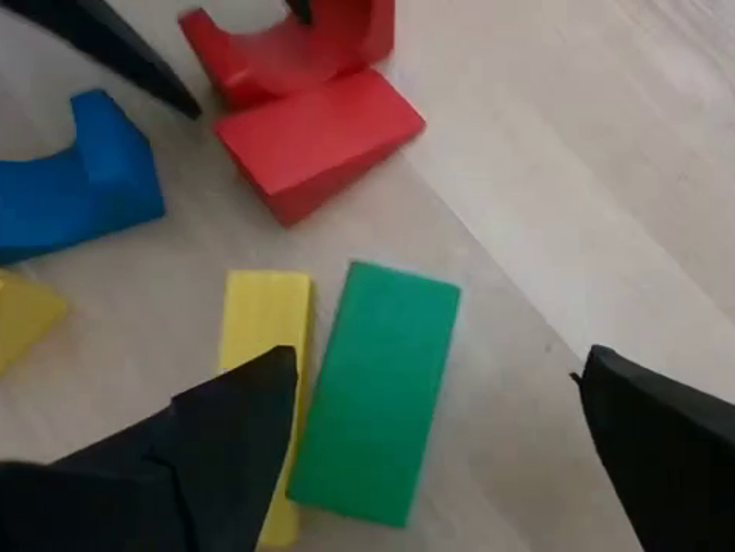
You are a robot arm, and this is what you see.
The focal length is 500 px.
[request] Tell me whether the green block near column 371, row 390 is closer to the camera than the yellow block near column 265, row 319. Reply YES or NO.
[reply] YES
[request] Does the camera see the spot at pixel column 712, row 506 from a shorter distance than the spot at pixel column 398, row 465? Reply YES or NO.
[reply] YES
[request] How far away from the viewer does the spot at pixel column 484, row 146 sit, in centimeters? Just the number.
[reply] 16.7
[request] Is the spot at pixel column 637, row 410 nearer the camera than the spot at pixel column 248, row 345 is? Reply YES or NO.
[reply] YES
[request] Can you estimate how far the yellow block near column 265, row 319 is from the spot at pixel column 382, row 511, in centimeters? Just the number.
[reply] 6.0
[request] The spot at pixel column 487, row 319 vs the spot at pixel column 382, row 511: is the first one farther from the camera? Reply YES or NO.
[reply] YES
